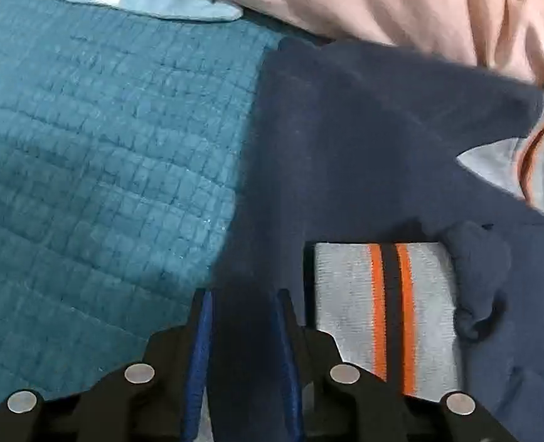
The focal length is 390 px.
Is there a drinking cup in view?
No, there isn't one.
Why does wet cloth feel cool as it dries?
Evaporating water takes heat away from the cloth and your skin.
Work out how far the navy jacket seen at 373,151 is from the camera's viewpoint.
around 7.0 inches
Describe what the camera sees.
A navy garment with a grey panel and orange and black stripes lies beside a textured teal-blue cloth. Some peach-coloured fabric is bunched up at the top right. Dark gripper parts with round screw heads show along the bottom edge.
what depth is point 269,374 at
around 4.8 inches
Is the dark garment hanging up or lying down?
It is lying down on top of other fabric, with some folds in it.
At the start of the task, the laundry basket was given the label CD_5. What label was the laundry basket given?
CD_5
